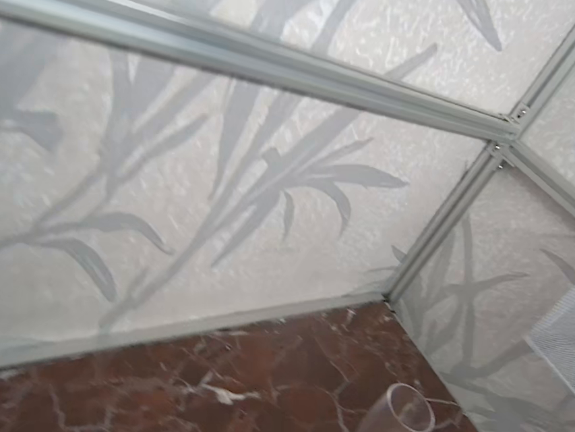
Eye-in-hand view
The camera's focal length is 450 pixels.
Find which of the surface at [487, 347] and the surface at [215, 270] lies farther from the camera. Tell me briefly. The surface at [487, 347].
Need the farther of the surface at [321, 57] and the surface at [247, 281] from the camera. Answer in a sentence. It would be the surface at [247, 281].
More than 30 cm between the camera and the surface at [470, 84]? Return a boolean. True
the depth at the surface at [355, 185]? Tell me briefly. Somewhere near 71.6 cm.
Kindly provide the distance between the surface at [487, 347] and the surface at [470, 84]. Tell me briefly. Best guess: 45.4 cm.
Depth to the surface at [203, 142], please. Answer in a sentence. Its depth is about 52.4 cm.
What's the straight distance from the surface at [247, 281] over to the surface at [321, 57]? Answer in a sentence. It's about 35.0 cm.
